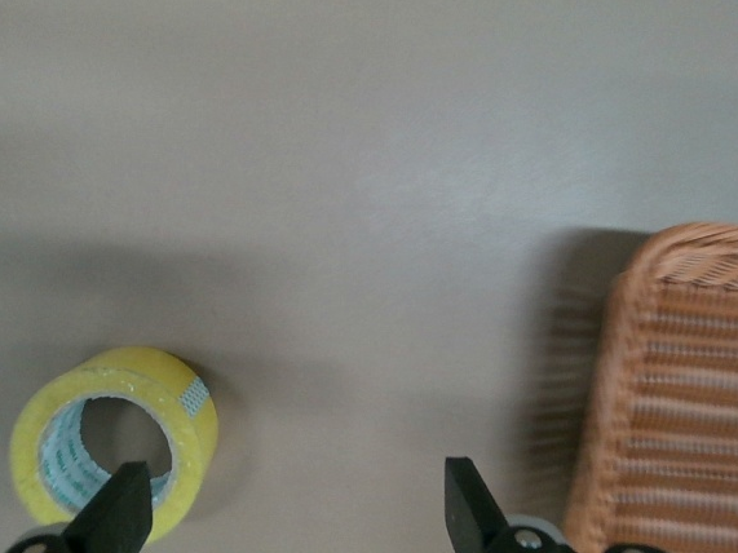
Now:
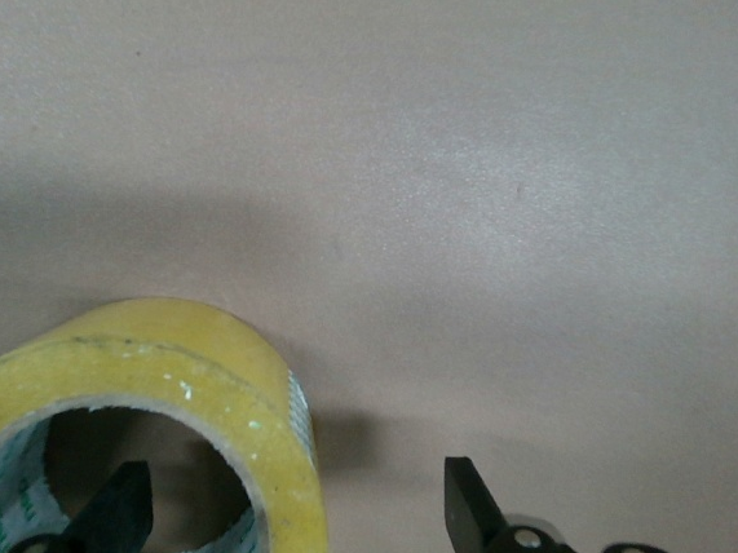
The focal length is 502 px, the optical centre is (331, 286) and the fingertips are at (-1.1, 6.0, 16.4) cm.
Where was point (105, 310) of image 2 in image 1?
[101, 353]
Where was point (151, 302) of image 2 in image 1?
[123, 348]
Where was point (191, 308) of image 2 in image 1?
[142, 349]
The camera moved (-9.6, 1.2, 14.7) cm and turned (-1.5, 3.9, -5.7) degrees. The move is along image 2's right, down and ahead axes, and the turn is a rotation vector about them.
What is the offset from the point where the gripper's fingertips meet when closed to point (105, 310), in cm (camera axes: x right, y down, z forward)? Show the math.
In image 1: (101, 353)
Lens distortion: small
Without the rotation = (101, 353) rotated by (1.5, -3.9, 5.7) degrees = (54, 316)
Shift in x = 54 - 105 = -51 px
Pixels from centre = 54 - 331 = -277 px
Depth = (focal length · move right - pixels from centre · move ahead) / shift = (502 · (-9.6) - (-277) · 14.7) / (-51) = (-4819.2 - (-4071.9)) / (-51) = -747.3 / (-51) = 14.7 cm
Right of the camera = (x - centre x) · depth / focal length = (105 - 331) · 14.7 / 502 = -6.6 cm
Down from the camera = (y - centre y) · depth / focal length = (310 - 286) · 14.7 / 502 = 0.7 cm
Offset = (right, down, depth) - fingertips = (-6.6, 0.7, 14.7) - (-1.1, 6.0, 16.4) = (-5.5, -5.3, -1.7) cm
Between the fingers? no
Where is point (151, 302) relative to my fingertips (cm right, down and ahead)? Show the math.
In image 1: (123, 348)
Lens distortion: small
Without the rotation = (123, 348) rotated by (1.5, -3.9, 5.7) degrees = (78, 313)
Shift in x = 78 - 151 = -73 px
Pixels from centre = 78 - 331 = -253 px
Depth = (focal length · move right - pixels from centre · move ahead) / shift = (502 · (-9.6) - (-253) · 14.7) / (-73) = (-4819.2 - (-3719.1)) / (-73) = -1100.1 / (-73) = 15.1 cm
Right of the camera = (x - centre x) · depth / focal length = (151 - 331) · 15.1 / 502 = -5.4 cm
Down from the camera = (y - centre y) · depth / focal length = (302 - 286) · 15.1 / 502 = 0.5 cm
Offset = (right, down, depth) - fingertips = (-5.4, 0.5, 15.1) - (-1.1, 6.0, 16.4) = (-4.3, -5.5, -1.3) cm
Between the fingers? no
